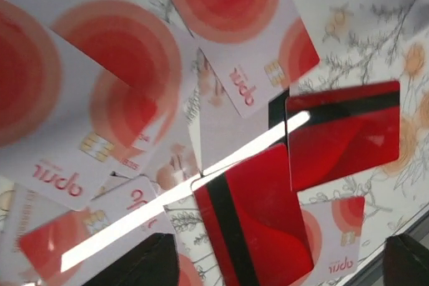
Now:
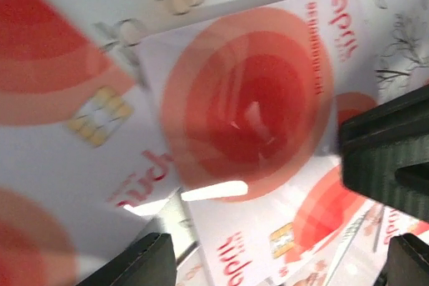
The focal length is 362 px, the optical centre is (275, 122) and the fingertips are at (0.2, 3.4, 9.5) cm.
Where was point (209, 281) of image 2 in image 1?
[48, 199]
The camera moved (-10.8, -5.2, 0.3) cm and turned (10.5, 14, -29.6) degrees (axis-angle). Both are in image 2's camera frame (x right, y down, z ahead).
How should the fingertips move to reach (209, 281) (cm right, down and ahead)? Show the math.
In image 1: (48, 199)
Lens distortion: small
With the camera's turn undone = (48, 199) rotated by (-10.5, -14, 29.6) degrees = (-139, 110)
Parallax in x = -139 - 209 = -348 px
Pixels from centre = -139 - 275 = -414 px
Depth = (focal length * move right - pixels from centre * move ahead) / parallax = (362 * (-10.8) - (-414) * 0.3) / (-348) = (-3909.6 - (-124.2)) / (-348) = -3785.4 / (-348) = 10.9 cm
Right of the camera = (x - centre x) * depth / focal length = (209 - 275) * 10.9 / 362 = -2.0 cm
Down from the camera = (y - centre y) * depth / focal length = (281 - 122) * 10.9 / 362 = 4.8 cm
Offset = (right, down, depth) - fingertips = (-2.0, 4.8, 10.9) - (0.2, 3.4, 9.5) = (-2.2, 1.4, 1.4) cm
Between the fingers? maybe
